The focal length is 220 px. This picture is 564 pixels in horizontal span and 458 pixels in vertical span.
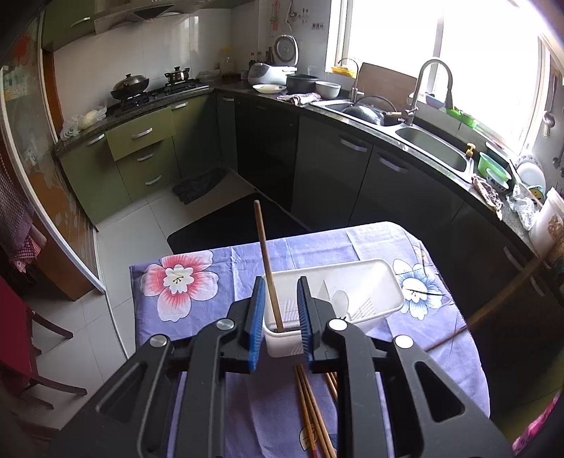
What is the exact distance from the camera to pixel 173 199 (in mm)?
1653

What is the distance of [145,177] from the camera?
1442 millimetres

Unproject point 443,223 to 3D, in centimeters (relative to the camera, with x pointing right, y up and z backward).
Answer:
(61.6, 2.6, -64.8)

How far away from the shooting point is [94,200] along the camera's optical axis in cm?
119.8

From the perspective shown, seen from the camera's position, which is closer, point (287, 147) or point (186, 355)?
point (186, 355)

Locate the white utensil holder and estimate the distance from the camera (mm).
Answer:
(384, 282), 217 mm

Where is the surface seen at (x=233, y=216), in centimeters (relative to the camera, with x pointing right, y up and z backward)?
(-33.6, 10.1, -153.8)

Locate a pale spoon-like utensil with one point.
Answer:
[340,299]

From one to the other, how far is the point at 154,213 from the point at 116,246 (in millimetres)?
423

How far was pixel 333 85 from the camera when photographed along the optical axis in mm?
1052

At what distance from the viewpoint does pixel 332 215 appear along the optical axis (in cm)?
114.9

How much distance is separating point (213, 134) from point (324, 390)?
6.044 ft

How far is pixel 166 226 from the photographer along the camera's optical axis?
145.7cm

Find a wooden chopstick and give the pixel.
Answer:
(268, 268)

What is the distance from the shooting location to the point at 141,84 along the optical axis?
109.9 centimetres

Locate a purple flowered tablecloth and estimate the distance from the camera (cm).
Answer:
[219,278], 38.3 cm

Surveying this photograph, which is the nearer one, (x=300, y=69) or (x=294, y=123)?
(x=294, y=123)

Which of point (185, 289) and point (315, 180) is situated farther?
point (315, 180)

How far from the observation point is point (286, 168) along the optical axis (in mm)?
1264

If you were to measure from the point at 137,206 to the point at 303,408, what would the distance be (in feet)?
6.122

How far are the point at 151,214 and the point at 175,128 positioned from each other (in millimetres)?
704
